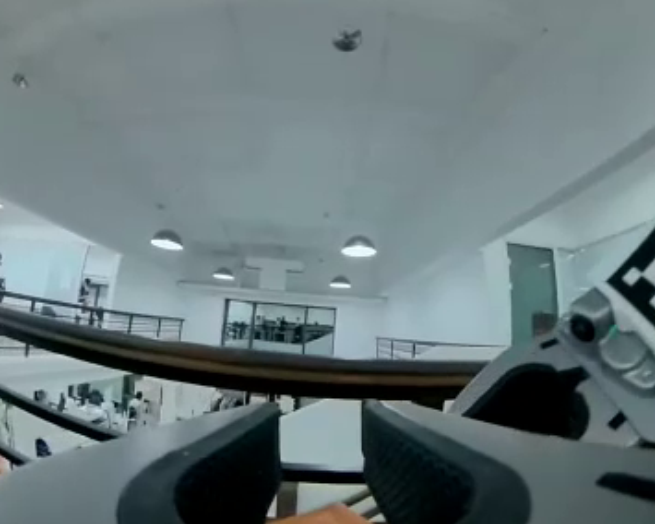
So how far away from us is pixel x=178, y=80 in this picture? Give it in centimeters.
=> Somewhere near 226.0 cm.
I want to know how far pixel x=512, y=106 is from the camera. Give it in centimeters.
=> Roughly 210.7 cm.
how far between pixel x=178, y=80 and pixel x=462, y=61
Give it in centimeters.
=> Estimated: 259.8 cm.
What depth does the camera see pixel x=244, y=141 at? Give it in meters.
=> It's roughly 3.089 m from the lens.
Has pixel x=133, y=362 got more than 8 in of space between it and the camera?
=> Yes
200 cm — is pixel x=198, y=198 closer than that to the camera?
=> No
